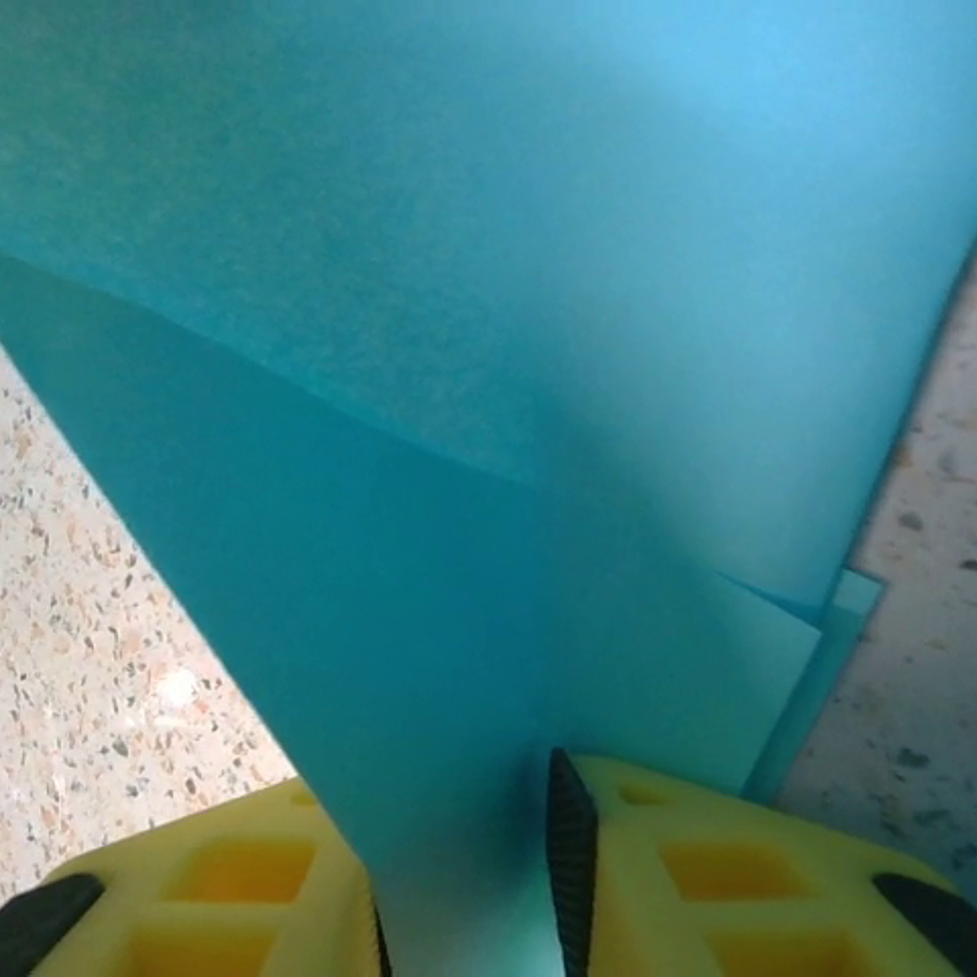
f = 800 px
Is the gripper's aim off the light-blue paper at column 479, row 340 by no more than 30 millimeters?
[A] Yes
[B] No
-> B
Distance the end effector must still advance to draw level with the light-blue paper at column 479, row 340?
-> 19 millimeters.
